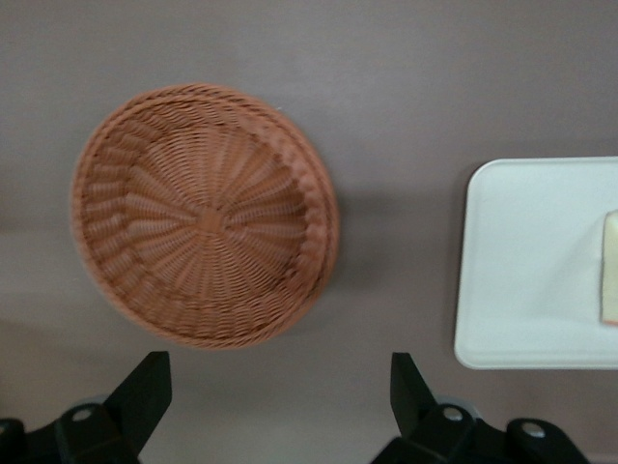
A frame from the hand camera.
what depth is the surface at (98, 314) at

49.7 centimeters

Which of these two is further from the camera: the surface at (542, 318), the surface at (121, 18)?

the surface at (542, 318)

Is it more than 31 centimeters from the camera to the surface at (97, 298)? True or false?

true

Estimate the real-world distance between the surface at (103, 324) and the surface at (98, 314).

1.5 centimeters

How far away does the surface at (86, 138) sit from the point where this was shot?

43.8 centimeters

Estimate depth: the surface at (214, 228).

45.5 centimeters

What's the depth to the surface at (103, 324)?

50.0 centimeters

